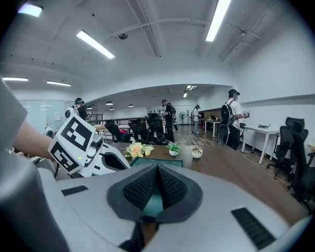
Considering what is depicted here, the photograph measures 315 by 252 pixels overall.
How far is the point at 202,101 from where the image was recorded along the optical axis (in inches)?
191.96

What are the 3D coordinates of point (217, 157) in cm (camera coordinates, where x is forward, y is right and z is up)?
(45.1, 42.1, -22.0)

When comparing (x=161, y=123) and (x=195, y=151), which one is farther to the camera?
(x=161, y=123)

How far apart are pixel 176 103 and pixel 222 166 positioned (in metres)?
5.392

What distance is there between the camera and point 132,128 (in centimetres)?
207.0

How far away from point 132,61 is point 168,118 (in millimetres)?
2811

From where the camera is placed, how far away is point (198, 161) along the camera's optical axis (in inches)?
17.25

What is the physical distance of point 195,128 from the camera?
4152mm

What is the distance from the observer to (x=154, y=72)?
258.7 cm

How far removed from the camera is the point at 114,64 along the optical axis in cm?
276.6

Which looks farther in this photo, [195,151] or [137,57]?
[137,57]

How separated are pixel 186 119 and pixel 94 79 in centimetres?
623.0

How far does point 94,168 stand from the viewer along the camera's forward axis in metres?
0.127

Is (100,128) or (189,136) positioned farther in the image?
(189,136)

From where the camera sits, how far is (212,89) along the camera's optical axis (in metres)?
3.620

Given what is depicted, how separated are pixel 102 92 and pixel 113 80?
86.8 centimetres

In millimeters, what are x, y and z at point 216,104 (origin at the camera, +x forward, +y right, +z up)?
(3439, 3104, 1134)
